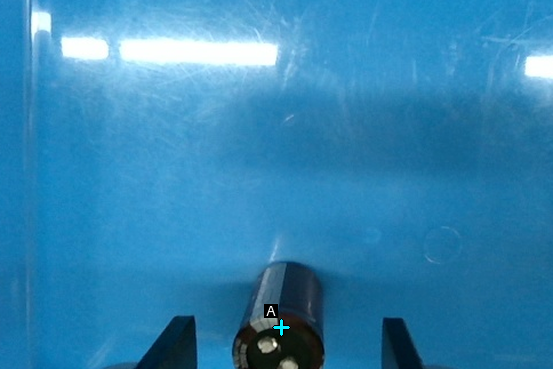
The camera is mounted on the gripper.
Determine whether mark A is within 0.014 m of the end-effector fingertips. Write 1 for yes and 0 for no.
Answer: 0
